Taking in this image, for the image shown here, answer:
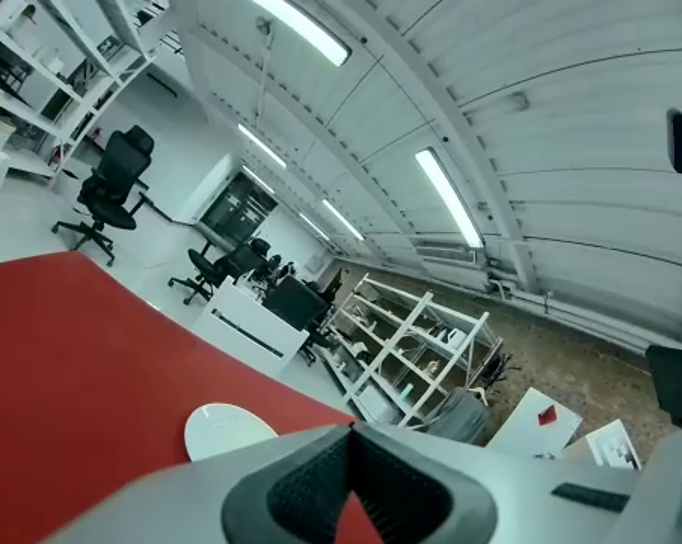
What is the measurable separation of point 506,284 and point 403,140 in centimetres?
226.8

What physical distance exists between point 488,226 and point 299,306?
98.96 inches

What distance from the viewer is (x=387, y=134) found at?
265.6 centimetres

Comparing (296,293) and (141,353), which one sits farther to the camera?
(296,293)

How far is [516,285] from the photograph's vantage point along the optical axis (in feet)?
8.566

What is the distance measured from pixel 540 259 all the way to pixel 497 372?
1.478m

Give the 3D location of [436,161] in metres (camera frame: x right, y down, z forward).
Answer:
(0.845, -1.019, 1.927)

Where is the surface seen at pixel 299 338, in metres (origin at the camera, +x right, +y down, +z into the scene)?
(-0.159, 0.248, 0.826)

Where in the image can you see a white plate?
(231,428)

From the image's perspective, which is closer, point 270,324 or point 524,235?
point 270,324

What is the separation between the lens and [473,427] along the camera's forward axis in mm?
1700

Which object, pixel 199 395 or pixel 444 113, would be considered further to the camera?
pixel 444 113

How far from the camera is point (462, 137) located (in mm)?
1811

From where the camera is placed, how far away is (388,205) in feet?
12.348

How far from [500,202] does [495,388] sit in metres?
1.998

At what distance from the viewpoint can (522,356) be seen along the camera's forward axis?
2.139 m

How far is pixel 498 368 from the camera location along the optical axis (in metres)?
1.987

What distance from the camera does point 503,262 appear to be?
2.842 m
